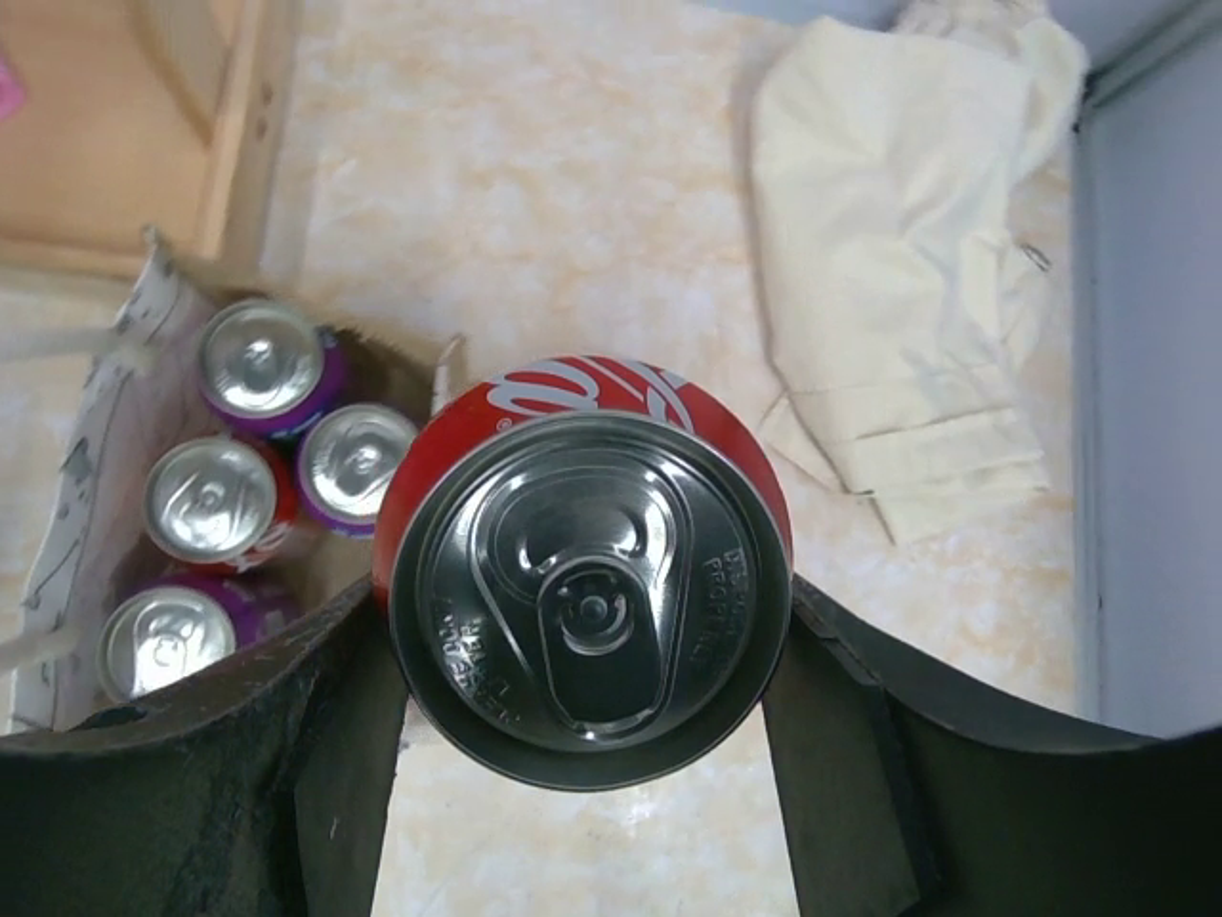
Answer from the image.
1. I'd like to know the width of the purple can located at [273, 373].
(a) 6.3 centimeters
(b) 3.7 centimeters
a
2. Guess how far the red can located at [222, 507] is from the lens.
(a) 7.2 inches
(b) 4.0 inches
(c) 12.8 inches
c
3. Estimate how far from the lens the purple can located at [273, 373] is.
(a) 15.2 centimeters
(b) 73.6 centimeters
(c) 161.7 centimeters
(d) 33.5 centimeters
d
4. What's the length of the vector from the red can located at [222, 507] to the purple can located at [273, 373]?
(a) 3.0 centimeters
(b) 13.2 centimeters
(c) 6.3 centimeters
c
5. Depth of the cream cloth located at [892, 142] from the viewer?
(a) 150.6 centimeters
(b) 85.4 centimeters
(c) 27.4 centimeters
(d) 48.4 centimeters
d
